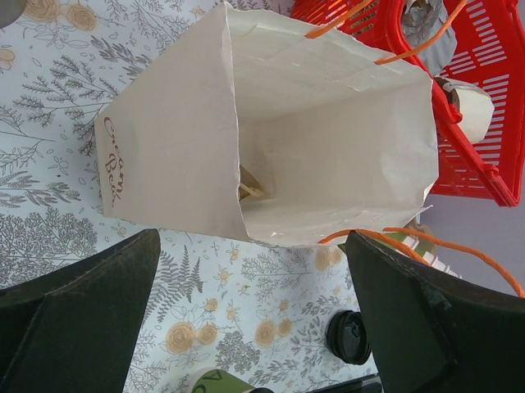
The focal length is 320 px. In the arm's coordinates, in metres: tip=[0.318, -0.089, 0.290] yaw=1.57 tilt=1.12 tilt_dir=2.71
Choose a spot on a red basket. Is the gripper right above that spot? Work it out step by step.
Red basket: pixel (486, 169)
Going straight down, the gripper lands at: (229, 236)
Gap right in the picture ≈ 0.436 m
Gap up in the picture ≈ 0.085 m
Picture right, in the arm's axes = (cos(yaw), sin(yaw)) = (cos(1.57), sin(1.57)) = (0.001, 1.000)
Picture up, in the arm's axes = (-sin(yaw), cos(yaw)) = (-1.000, 0.001)
Move = gap right × picture right + gap up × picture up = 0.436 × (0.001, 1.000) + 0.085 × (-1.000, 0.001) = (-0.085, 0.436) m
Goal = tip + move = (0.318, -0.089) + (-0.085, 0.436) = (0.233, 0.347) m
Length of the move = √((-0.085)² + 0.436²) = 0.444 m
Lined up (within 0.02 m)? 0.444 ≥ 0.02, so no
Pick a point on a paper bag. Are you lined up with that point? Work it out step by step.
Paper bag: pixel (332, 128)
Going straight down, the gripper lands at: (229, 236)
Gap right in the picture ≈ 0.177 m
Gap up in the picture ≈ 0.107 m
Picture right, in the arm's axes = (cos(yaw), sin(yaw)) = (cos(1.57), sin(1.57)) = (0.001, 1.000)
Picture up, in the arm's axes = (-sin(yaw), cos(yaw)) = (-1.000, 0.001)
Move = gap right × picture right + gap up × picture up = 0.177 × (0.001, 1.000) + 0.107 × (-1.000, 0.001) = (-0.107, 0.177) m
Goal = tip + move = (0.318, -0.089) + (-0.107, 0.177) = (0.211, 0.088) m
Length of the move = √((-0.107)² + 0.177²) = 0.207 m
Lined up (within 0.02 m)? 0.207 ≥ 0.02, so no
